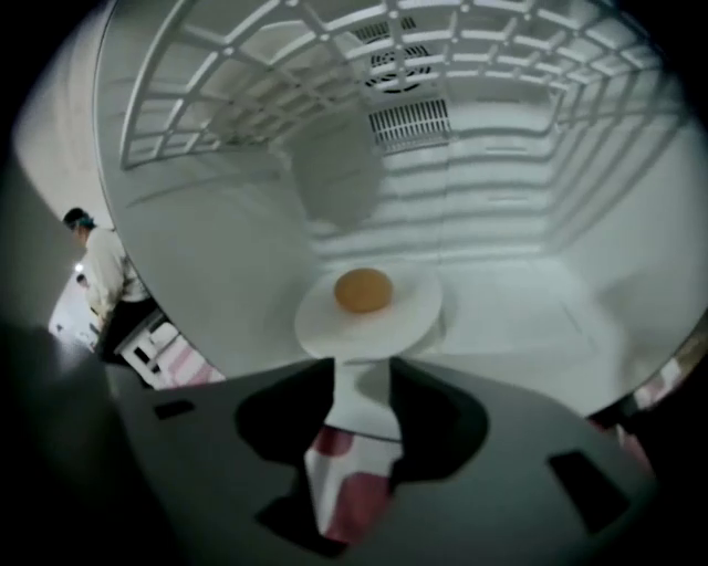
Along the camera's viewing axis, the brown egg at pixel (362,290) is 0.147 metres out.
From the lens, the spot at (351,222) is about 0.222 metres away.
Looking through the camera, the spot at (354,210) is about 0.211 metres away.
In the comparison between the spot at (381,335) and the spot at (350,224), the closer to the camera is the spot at (381,335).
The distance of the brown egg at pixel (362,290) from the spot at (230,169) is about 0.176 metres.
